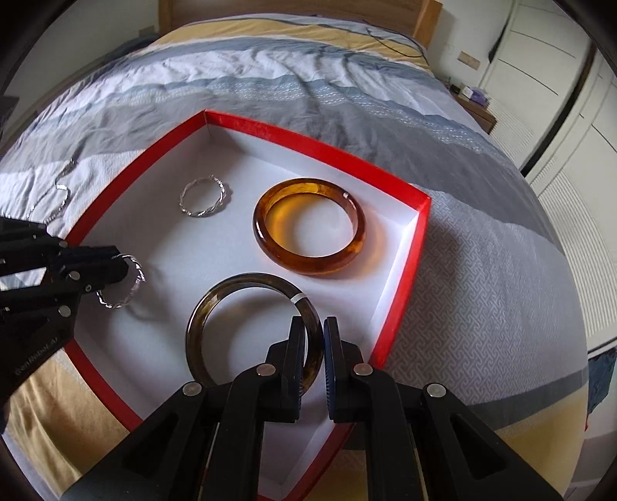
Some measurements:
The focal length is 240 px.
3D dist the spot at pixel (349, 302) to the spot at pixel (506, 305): 14 centimetres.
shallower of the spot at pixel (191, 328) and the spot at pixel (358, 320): The spot at pixel (191, 328).
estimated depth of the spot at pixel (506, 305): 15 centimetres.
